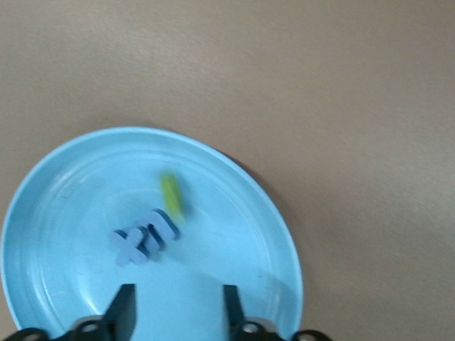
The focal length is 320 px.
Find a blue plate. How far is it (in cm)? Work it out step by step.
Position in the image: (96, 184)
Edges: (1, 255), (296, 255)
Span in pixels = 296 − 1 = 295 px
Physical span ≈ 19.1 cm
Depth = focal length × physical span ÷ span in pixels = 320 × 19.1 ÷ 295 = 20.7 cm
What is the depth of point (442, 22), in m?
0.166
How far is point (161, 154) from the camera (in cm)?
19.3
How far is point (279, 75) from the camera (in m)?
0.184
